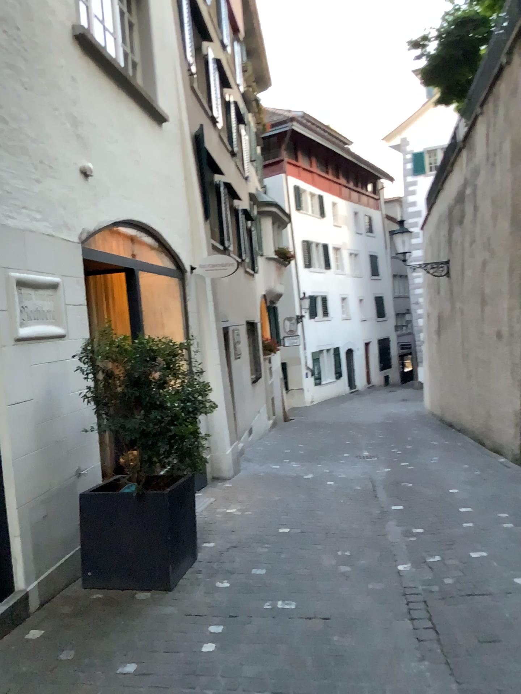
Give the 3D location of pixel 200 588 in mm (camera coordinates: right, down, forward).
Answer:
(-365, 1552, 3588)

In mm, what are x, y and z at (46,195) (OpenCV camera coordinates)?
(-1400, -948, 3781)

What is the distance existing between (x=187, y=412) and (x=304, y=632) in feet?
5.12

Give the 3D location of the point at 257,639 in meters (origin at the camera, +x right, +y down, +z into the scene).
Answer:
(-0.01, 1.50, 2.87)

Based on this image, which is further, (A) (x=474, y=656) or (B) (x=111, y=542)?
(B) (x=111, y=542)

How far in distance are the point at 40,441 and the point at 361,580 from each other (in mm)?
2162

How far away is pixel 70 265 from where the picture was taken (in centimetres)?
407

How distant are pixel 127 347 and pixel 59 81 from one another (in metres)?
2.05

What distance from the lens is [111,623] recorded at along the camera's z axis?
123 inches

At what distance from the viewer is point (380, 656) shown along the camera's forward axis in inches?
105

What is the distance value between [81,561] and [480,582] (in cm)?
247

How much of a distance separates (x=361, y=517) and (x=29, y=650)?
287cm

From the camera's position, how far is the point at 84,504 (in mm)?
3732

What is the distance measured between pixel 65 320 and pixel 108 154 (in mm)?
1712

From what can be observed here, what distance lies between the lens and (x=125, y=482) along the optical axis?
3.77 metres

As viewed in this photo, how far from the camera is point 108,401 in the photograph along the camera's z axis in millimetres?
3693

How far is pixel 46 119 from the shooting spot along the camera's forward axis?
12.6ft

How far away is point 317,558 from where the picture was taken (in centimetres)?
401

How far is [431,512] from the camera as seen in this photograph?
486 cm
